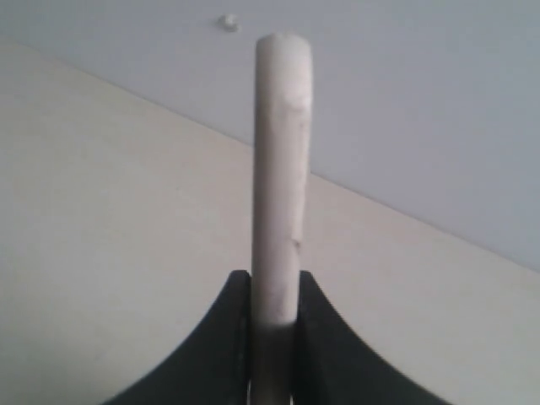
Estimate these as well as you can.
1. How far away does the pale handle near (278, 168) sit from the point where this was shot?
It's about 7.8cm away.
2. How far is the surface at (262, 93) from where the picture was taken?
Roughly 7.5cm.
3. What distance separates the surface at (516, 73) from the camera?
I'd say 34.4cm.
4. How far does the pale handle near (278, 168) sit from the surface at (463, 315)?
Best guess: 34.8cm.
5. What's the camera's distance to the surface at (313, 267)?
I'd say 36.5cm.
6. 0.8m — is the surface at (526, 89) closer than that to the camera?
yes
